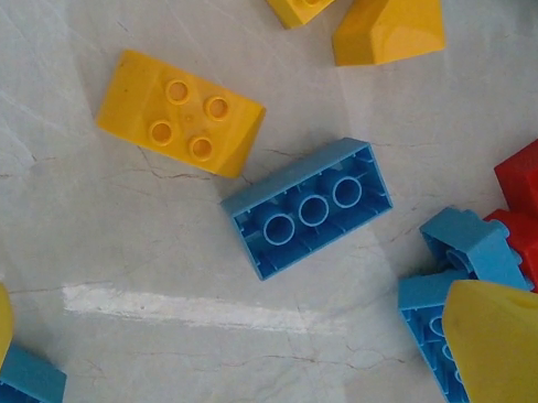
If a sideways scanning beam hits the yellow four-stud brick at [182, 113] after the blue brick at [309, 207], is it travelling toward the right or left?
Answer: Left
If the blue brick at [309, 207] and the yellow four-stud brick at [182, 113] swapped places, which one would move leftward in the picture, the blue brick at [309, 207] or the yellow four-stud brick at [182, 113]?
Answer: The blue brick
